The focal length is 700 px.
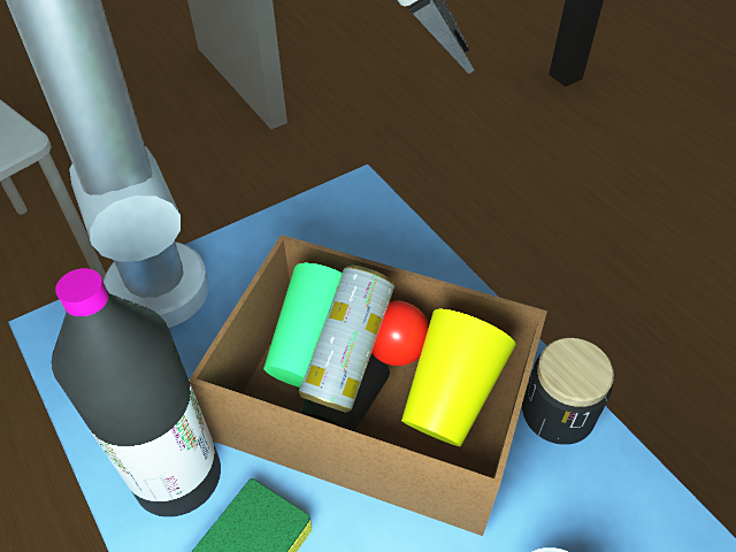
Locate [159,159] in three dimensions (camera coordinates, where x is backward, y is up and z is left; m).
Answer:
(-2.191, 0.357, 0.637)

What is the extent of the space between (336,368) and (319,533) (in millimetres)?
174

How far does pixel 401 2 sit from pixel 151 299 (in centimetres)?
43.6

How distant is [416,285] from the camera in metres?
0.752

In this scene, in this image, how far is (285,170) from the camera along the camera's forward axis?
84.90 inches

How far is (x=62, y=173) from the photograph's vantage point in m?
2.153

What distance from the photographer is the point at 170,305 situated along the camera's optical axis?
0.829 meters

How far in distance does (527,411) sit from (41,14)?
1.904 feet

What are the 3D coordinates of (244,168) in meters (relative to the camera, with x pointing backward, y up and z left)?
(-2.164, 0.327, 0.375)

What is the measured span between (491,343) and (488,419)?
5.79 inches

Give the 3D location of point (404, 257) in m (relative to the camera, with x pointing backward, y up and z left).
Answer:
(-0.920, 0.025, -0.048)

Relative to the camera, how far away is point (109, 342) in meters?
0.512

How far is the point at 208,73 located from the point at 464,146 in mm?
941

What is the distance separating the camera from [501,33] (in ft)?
8.669

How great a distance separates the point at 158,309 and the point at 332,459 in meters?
0.289

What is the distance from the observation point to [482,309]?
2.431 ft

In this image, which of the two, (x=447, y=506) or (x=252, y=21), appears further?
(x=252, y=21)

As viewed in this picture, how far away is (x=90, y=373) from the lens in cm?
51.8

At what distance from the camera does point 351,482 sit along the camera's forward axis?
0.705 m
